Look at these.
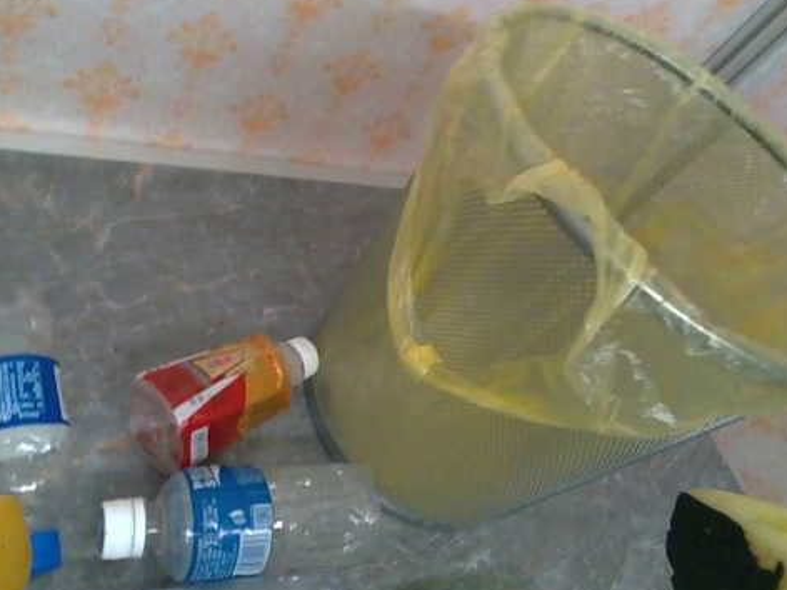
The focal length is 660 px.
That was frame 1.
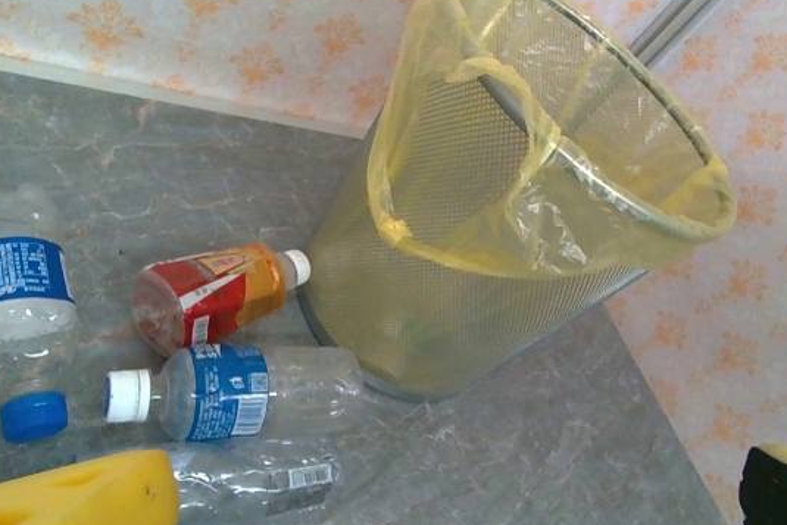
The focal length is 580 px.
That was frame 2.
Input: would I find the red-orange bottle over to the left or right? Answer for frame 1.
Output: Left
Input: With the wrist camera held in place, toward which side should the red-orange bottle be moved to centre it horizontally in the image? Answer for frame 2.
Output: Right
